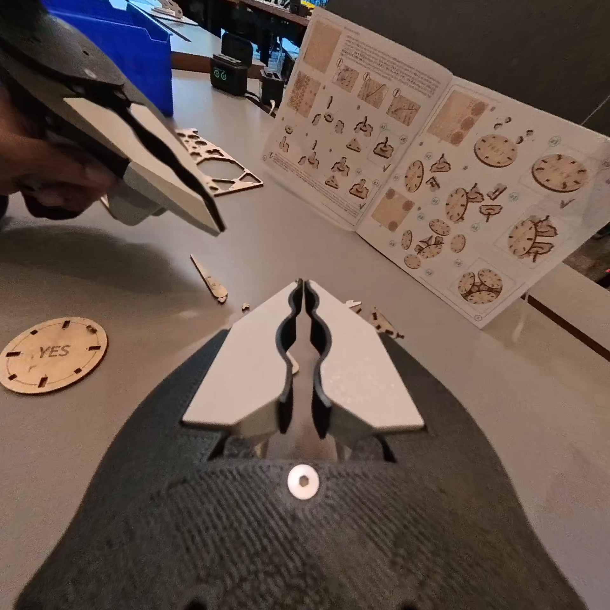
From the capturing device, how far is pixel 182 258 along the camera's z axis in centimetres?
23.7

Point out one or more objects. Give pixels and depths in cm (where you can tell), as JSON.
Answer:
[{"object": "round slotted wooden disc", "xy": [52, 355], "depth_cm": 15.9}, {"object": "open instruction booklet", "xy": [429, 165], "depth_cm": 26.6}, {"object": "model", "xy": [382, 323]}, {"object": "punched-out wooden parts sheet", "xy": [224, 165], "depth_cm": 36.7}]

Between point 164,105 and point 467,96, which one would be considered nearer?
point 467,96

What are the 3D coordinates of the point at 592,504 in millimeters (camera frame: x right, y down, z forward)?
(196, 136, 174)

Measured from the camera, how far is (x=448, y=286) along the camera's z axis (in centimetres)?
27.5

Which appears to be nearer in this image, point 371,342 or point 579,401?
point 371,342

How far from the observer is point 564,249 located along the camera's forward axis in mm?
219

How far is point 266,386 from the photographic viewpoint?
0.242 ft

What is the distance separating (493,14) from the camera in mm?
234

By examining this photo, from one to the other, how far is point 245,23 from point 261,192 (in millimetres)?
3513

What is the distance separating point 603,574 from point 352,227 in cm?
33.4

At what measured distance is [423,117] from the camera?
25.9 centimetres

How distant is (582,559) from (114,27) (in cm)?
67.0

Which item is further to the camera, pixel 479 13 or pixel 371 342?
pixel 479 13

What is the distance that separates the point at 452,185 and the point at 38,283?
36.8cm

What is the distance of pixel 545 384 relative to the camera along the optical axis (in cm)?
23.4

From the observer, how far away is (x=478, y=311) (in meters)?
0.262

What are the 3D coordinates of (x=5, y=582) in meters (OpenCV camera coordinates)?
(-0.121, 0.112, 0.104)
